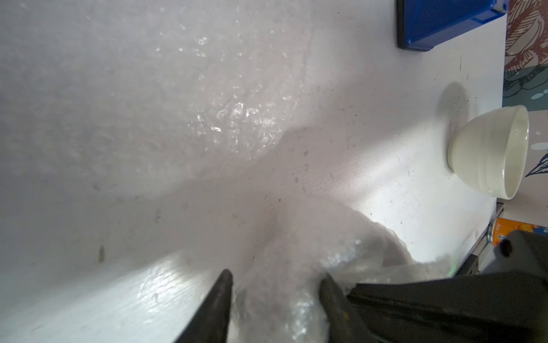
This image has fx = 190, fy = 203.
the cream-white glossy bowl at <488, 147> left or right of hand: right
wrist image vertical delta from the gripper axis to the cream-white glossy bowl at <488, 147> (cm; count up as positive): +0.3
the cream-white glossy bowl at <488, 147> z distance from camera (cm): 23.5
